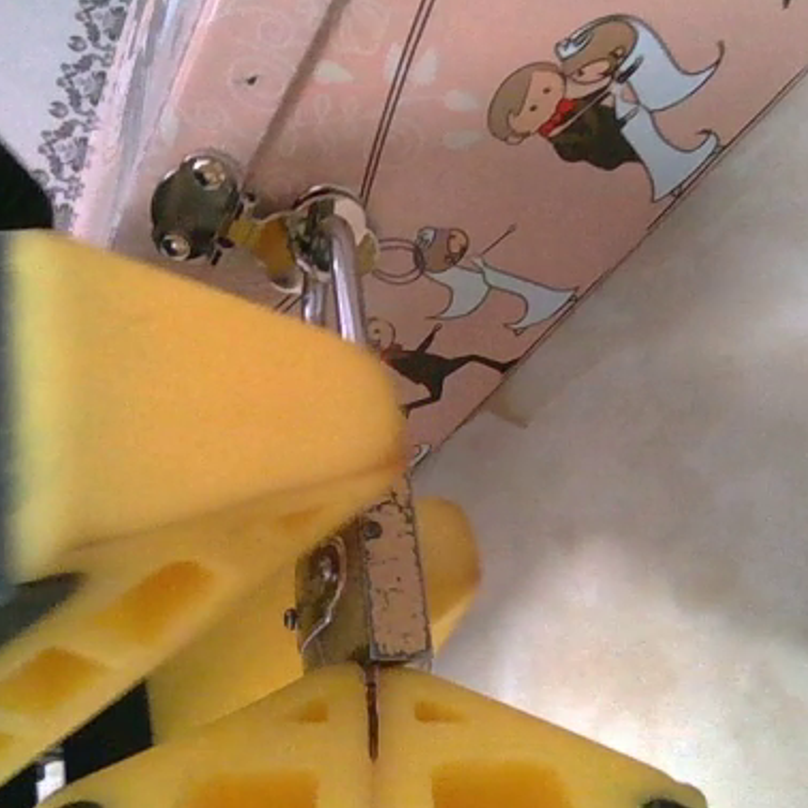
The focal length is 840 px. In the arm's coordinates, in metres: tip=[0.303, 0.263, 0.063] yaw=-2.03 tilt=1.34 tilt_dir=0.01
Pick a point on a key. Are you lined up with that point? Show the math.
Key: pixel (381, 588)
Where the gripper would land if lowered straight down: (369, 711)
Gap right in the picture ≈ 0.005 m
Gap up in the picture ≈ 0.012 m
Picture right, in the arm's axes = (cos(yaw), sin(yaw)) = (cos(-2.03), sin(-2.03)) = (-0.443, -0.896)
Picture up, in the arm's axes = (-sin(yaw), cos(yaw)) = (0.896, -0.443)
Move = gap right * picture right + gap up * picture up = 0.005 * (-0.443, -0.896) + 0.012 * (0.896, -0.443) = (0.009, -0.010) m
New position = tip + move = (0.303, 0.263) + (0.009, -0.010) = (0.312, 0.253) m
Distance to move = sqrt(0.009^2 + (-0.010)^2) = 0.013 m
Lined up (within 0.02 m)? 0.013 < 0.02, so yes
